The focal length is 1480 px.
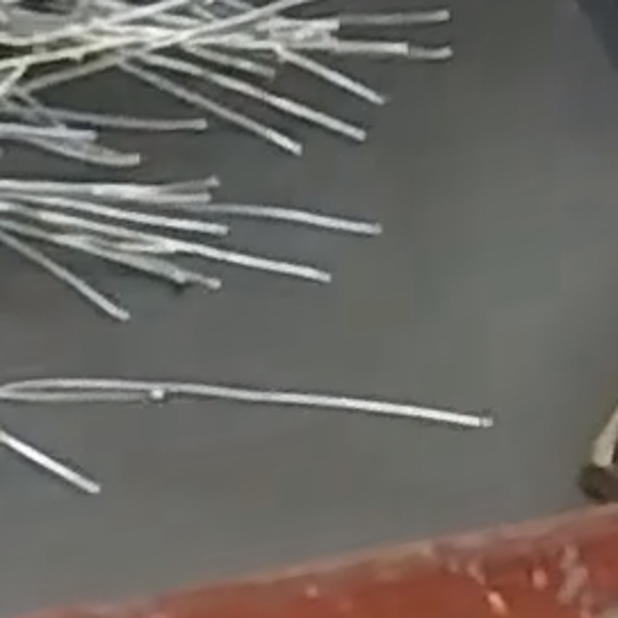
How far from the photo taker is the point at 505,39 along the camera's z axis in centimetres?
70.7

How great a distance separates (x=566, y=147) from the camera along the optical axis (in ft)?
1.995

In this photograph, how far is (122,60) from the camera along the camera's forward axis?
1.765ft

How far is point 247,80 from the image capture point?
556 millimetres

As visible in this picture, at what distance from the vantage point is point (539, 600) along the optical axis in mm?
251

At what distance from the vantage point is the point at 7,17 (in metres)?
0.568

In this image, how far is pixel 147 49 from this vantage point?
1.782ft

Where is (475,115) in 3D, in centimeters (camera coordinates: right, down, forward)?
(7.1, -8.3, 62.9)

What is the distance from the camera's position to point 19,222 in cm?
53.2

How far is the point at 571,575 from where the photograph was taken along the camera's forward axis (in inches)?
10.00

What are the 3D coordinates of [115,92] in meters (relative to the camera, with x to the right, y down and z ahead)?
(-0.071, -0.079, 0.544)

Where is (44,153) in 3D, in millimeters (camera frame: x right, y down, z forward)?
(-92, -54, 523)
